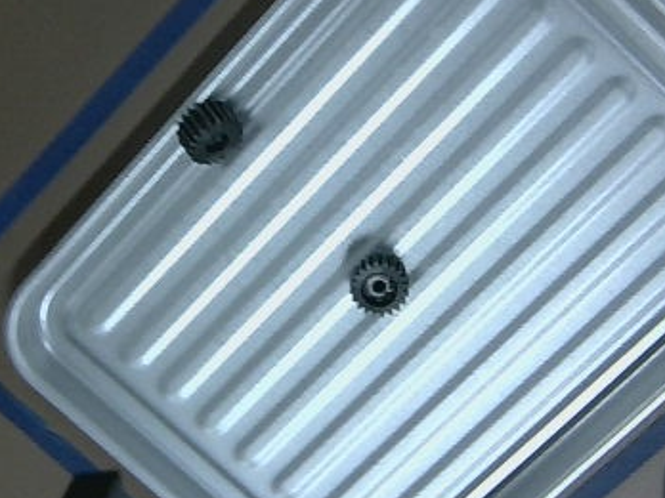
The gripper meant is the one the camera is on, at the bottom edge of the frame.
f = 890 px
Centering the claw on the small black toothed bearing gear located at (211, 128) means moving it 51mm to the left and 55mm up.
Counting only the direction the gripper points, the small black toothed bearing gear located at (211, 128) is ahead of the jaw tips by 150mm.
